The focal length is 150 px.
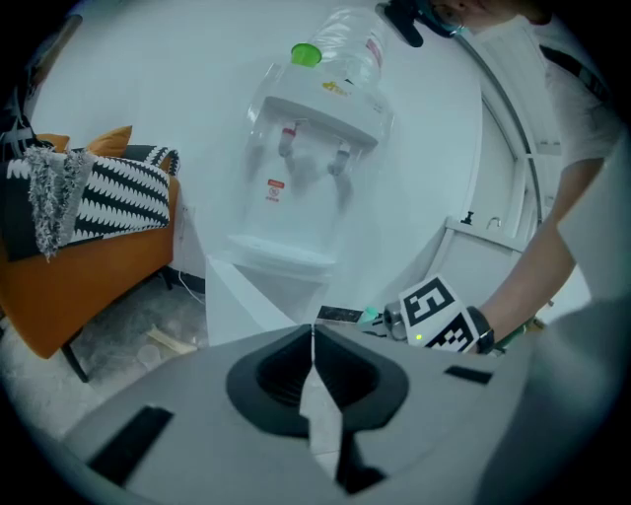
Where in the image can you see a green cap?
(307, 54)

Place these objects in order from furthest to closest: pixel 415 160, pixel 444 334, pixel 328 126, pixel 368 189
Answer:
pixel 415 160 → pixel 368 189 → pixel 328 126 → pixel 444 334

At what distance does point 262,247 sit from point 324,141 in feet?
0.85

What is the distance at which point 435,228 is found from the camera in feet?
2.41

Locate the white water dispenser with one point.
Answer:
(311, 149)

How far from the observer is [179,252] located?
0.56 meters

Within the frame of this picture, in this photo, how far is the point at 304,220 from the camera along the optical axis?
0.32 meters

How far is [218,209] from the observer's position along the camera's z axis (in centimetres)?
53.3

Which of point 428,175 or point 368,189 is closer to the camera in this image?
point 368,189

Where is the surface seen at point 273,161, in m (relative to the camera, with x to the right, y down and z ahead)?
(-0.086, -0.187, 0.271)

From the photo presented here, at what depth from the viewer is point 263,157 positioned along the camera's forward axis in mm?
263

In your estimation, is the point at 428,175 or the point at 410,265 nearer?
the point at 428,175

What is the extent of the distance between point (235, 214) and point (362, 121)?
1.069 ft

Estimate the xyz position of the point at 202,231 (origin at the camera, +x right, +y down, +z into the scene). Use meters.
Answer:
(-0.487, -0.090, 0.548)

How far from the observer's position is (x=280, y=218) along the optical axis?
0.31 m

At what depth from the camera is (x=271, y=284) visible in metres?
0.36

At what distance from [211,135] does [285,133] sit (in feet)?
1.62

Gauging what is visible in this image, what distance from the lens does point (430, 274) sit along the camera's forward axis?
0.78m

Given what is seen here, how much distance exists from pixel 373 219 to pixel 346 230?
38.0 centimetres

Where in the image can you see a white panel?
[232, 297]
